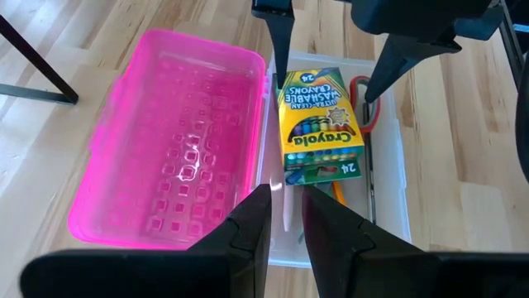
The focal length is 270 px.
[request] Printing this photo line by line beginning at the top, would the pink lid at column 165, row 149 start printing later than the pale wooden stick at column 286, row 212?
[reply] No
[request] If the pink lid at column 165, row 149 were nudged slightly to the left from the camera's view, would the pink lid at column 165, row 149 and the pale wooden stick at column 286, row 212 end up further apart or closer together?
[reply] Further apart
[request] Approaching the pale wooden stick at column 286, row 212 to sweep it apart from the pink lid at column 165, row 149: come at it from the left or right, in camera terms?
[reply] Left
